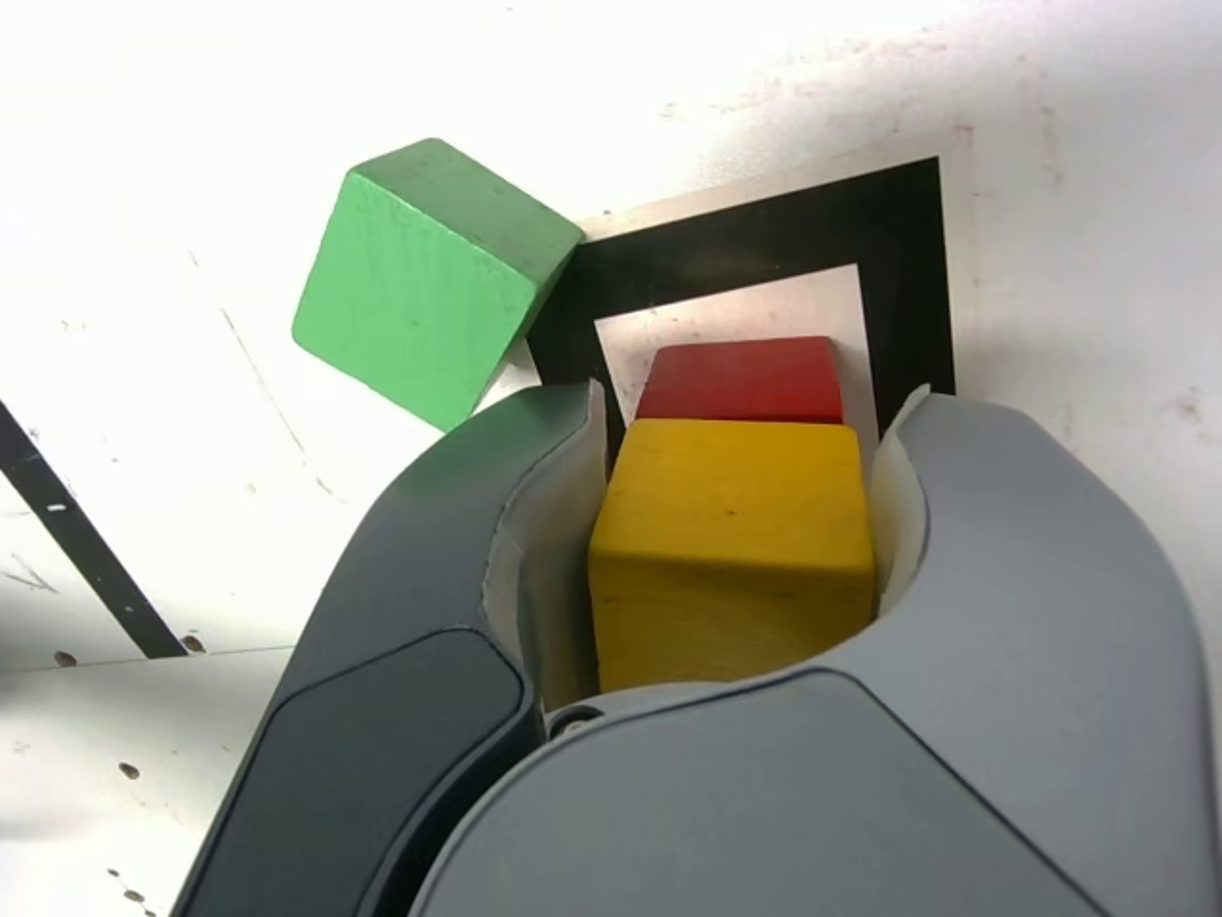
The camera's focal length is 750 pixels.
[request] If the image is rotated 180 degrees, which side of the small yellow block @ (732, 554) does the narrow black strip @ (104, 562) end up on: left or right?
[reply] right
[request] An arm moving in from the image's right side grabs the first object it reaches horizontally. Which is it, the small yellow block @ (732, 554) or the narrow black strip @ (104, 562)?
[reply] the small yellow block
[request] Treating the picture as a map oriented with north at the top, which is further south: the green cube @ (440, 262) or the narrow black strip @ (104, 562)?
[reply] the narrow black strip
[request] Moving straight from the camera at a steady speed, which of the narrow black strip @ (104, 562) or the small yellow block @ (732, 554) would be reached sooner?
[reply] the small yellow block
